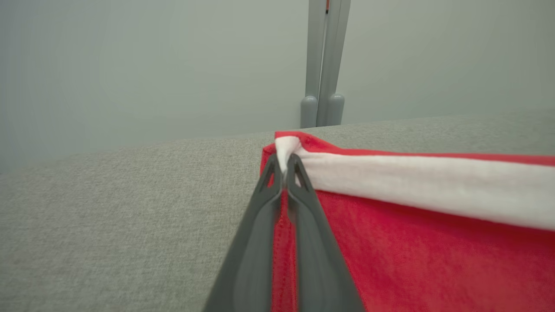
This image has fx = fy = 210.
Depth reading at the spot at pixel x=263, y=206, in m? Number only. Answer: 0.074
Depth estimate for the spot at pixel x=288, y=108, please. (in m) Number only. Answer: 0.505
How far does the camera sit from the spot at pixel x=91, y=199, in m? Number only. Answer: 0.154
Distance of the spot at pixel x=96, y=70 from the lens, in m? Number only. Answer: 0.418
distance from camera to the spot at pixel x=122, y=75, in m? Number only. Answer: 0.428
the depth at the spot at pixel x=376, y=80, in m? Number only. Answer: 0.463
